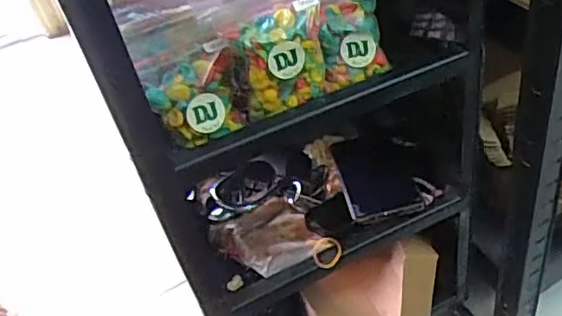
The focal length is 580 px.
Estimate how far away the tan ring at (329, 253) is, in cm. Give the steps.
Opposite edges: (327, 237), (327, 270)
True size ≈ 3.3 cm
Size in pixels = 270 - 237 = 33 px
Distance = focal length × true size / size in pixels = 580 × 3.3 / 33 = 58.0 cm
